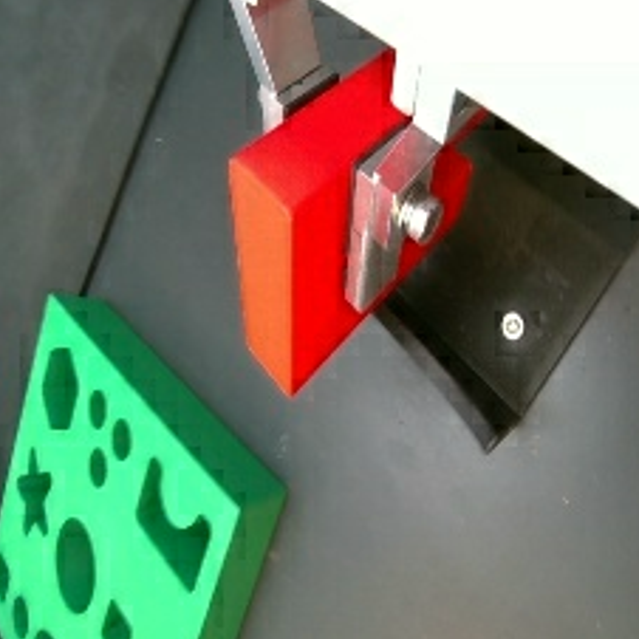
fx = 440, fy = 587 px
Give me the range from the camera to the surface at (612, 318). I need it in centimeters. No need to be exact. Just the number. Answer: 20
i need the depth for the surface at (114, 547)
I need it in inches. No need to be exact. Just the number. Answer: 12
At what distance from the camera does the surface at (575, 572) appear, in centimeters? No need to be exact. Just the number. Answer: 21
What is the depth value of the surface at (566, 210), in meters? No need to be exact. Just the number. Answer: 0.21
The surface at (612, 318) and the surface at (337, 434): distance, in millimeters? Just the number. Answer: 149
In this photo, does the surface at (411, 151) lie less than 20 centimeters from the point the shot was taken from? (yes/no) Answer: yes
